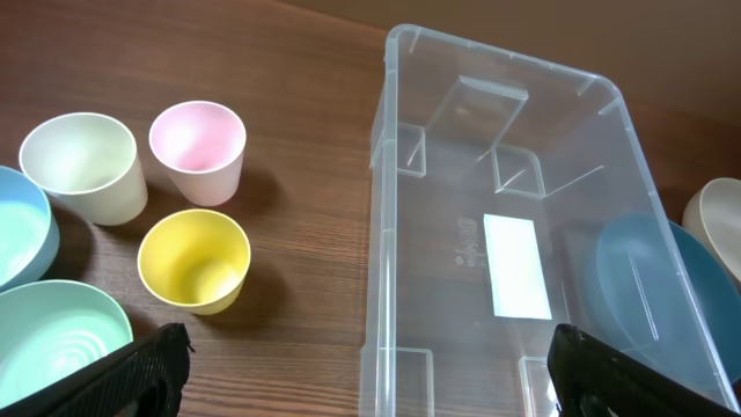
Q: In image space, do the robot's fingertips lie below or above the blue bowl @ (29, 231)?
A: Below.
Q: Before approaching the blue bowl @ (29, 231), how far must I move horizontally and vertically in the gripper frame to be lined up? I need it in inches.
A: 11.7 inches left, 3.5 inches down.
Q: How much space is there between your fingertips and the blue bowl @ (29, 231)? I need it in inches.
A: Approx. 14.8 inches.
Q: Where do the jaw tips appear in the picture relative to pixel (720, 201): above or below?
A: Below.
